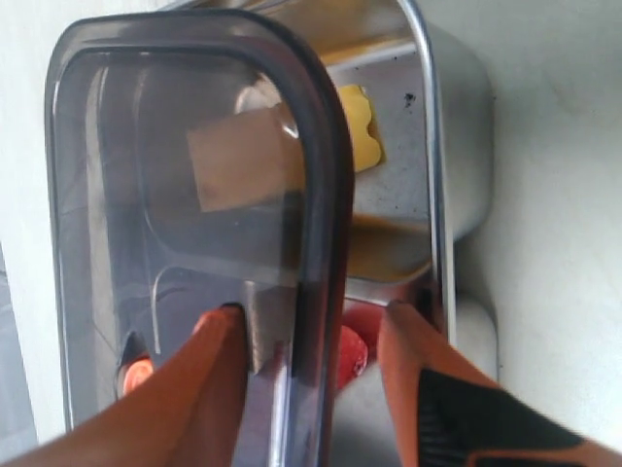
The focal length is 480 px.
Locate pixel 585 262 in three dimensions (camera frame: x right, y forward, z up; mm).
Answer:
(102, 178, -18)

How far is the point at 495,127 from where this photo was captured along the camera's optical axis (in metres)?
0.193

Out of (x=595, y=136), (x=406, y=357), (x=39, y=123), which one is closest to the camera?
(x=406, y=357)

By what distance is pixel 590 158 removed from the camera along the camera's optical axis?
0.173 m

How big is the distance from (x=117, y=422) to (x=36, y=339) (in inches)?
20.27

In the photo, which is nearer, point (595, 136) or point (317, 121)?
point (317, 121)

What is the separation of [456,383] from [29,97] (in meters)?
0.470

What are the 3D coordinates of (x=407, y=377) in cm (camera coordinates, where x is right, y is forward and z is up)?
(1.9, 9.5, -3.3)

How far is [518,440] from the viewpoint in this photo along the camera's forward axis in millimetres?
63

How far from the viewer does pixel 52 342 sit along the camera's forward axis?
0.470m

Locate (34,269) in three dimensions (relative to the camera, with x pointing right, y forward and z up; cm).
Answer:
(-27.4, 48.2, -5.8)

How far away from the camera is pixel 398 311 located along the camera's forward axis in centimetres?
10.8

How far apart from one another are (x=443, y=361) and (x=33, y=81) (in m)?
0.455

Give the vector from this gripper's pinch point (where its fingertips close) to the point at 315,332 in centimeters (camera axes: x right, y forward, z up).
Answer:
(0.0, -1.1, 0.5)

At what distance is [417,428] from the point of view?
0.089m

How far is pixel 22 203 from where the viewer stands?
18.96 inches

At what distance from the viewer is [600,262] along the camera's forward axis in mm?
175

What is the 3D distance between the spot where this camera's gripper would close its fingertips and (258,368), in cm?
1.7

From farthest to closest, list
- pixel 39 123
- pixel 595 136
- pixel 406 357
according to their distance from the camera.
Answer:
pixel 39 123
pixel 595 136
pixel 406 357

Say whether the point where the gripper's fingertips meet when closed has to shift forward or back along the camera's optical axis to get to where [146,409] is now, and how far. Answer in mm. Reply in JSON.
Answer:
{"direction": "back", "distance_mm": 47}

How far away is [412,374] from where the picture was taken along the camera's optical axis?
9.1cm

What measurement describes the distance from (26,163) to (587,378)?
48.0 cm

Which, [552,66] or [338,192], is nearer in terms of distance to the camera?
[338,192]

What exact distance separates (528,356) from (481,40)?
128mm

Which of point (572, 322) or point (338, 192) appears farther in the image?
point (572, 322)

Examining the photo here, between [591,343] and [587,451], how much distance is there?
0.140m

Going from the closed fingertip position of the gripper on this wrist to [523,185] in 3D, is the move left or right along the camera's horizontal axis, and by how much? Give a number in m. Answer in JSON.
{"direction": "right", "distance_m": 0.082}
